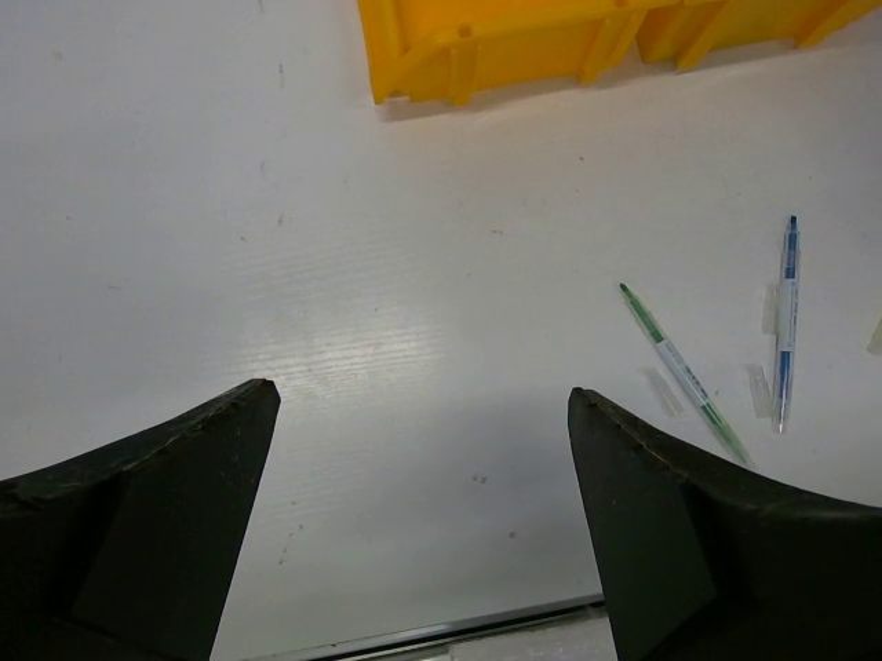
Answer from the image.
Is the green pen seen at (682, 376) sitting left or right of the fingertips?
Right.
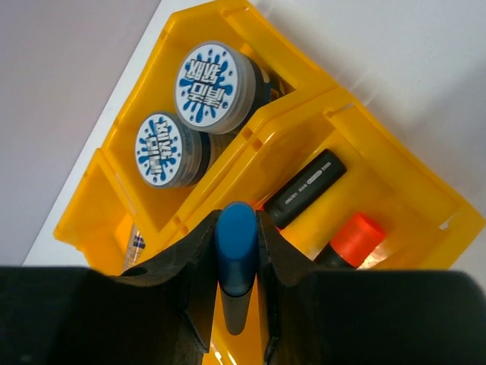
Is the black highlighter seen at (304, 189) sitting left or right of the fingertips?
Right.
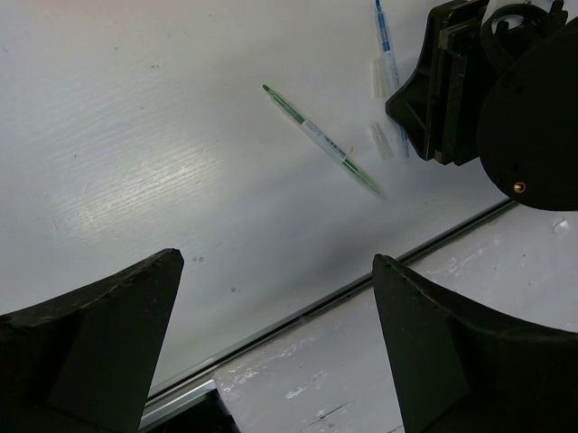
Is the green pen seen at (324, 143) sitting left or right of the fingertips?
Right.
